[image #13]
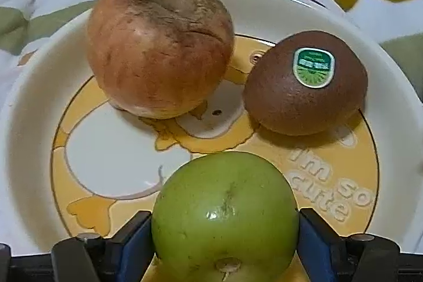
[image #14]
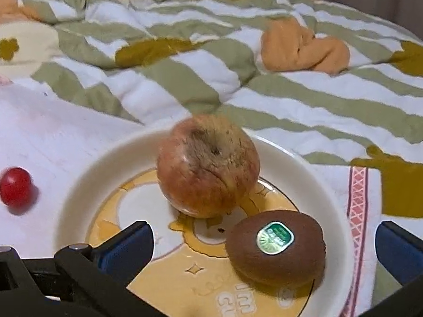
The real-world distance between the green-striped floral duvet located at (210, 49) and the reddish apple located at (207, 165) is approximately 0.535 m.
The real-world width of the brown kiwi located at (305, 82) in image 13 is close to 0.057 m.
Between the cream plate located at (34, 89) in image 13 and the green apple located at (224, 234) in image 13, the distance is 0.128 m.
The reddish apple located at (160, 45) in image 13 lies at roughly 0.175 m from the camera.
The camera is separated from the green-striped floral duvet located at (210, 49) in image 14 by 0.707 m.
